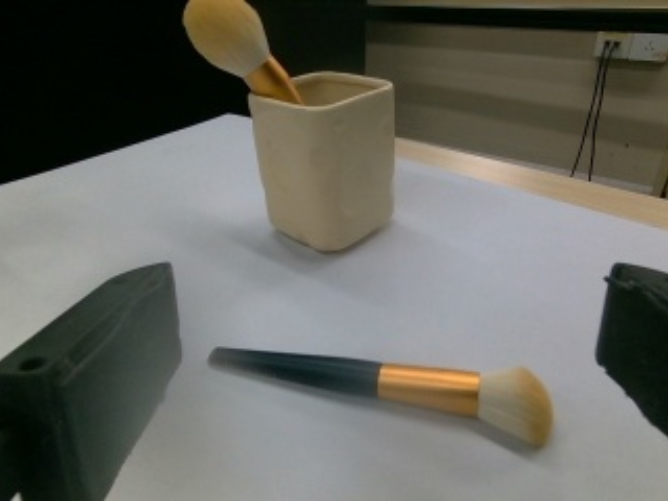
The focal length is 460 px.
Q: How far is the surface at <589, 380> from where the picture was taken? No need to be exact. Tell me briefly.
A: Looks like 220 mm.
Q: how far away is the surface at <516, 44> from the camera in this shot
No need to be exact. Answer in a sentence.
A: The camera is 1327 mm from the surface at <516, 44>.
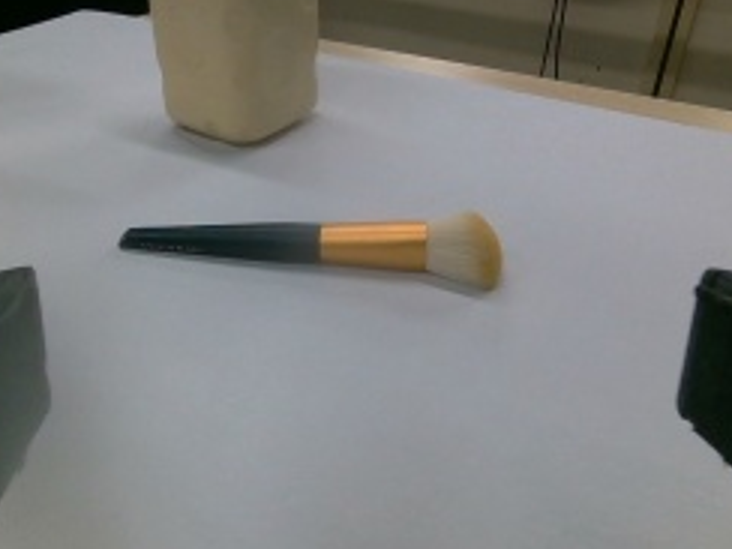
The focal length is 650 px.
Q: How far is the surface at <349, 163> from where the picture was taken? No need to be exact. Tell me briefly.
A: Looks like 376 mm.
Q: how far away is the surface at <478, 310> from the camera in this shot
No need to be exact. Answer in a sentence.
A: The camera is 271 mm from the surface at <478, 310>.
